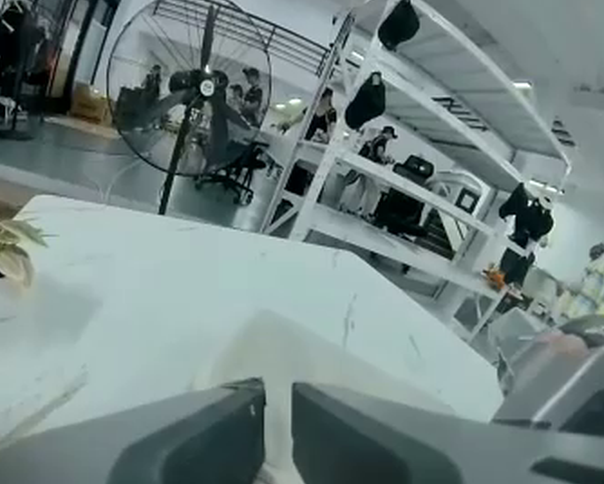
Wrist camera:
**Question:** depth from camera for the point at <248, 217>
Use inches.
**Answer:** 90.0 in

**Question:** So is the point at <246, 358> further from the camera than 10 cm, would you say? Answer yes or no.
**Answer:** yes

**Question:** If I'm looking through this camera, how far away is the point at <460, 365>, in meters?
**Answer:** 0.373 m

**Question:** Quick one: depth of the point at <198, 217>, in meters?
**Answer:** 1.820 m

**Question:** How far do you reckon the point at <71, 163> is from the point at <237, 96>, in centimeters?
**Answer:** 170.3 cm

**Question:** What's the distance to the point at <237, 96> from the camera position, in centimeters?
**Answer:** 115.6 cm

